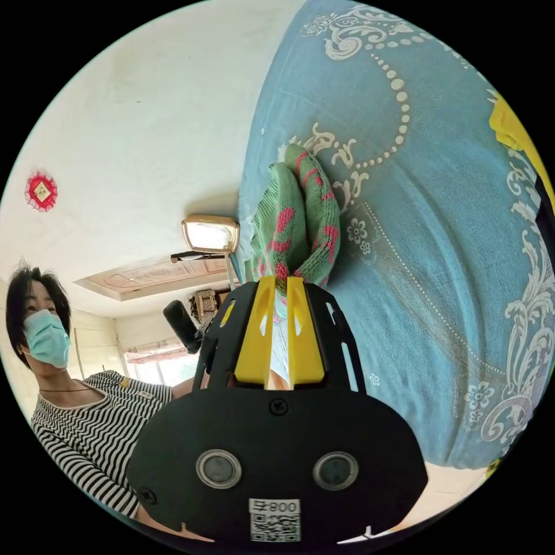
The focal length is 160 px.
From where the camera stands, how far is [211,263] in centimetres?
227.6

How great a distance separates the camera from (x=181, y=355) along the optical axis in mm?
3429

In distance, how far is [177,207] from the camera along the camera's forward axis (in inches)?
35.54

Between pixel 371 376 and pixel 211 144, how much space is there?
40.93 inches

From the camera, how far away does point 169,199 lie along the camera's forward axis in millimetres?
812

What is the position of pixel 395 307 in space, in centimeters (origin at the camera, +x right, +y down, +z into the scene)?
(17.5, 3.8, 20.5)

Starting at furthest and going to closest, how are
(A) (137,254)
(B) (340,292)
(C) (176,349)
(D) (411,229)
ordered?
(C) (176,349) > (A) (137,254) > (B) (340,292) > (D) (411,229)

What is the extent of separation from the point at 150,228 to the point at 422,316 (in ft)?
4.942

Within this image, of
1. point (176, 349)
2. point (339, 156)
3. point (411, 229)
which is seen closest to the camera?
point (411, 229)

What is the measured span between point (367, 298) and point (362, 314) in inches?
1.46

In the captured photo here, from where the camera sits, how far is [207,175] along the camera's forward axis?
2.486 ft

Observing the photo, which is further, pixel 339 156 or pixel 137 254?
pixel 137 254

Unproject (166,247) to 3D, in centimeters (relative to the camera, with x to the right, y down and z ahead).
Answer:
(-107.0, -33.2, 129.7)

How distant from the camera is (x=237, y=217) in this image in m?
1.094

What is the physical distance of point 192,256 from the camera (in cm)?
159.5

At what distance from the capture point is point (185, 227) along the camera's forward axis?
103.4cm

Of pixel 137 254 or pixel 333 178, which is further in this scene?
pixel 137 254

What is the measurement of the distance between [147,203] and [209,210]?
448 mm

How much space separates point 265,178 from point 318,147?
33.2 centimetres

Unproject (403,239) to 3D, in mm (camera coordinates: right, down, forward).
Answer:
(167, -57, 176)

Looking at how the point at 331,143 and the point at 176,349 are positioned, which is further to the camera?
the point at 176,349

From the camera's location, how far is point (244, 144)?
0.635 meters

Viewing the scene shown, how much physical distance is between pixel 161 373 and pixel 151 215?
466.3cm
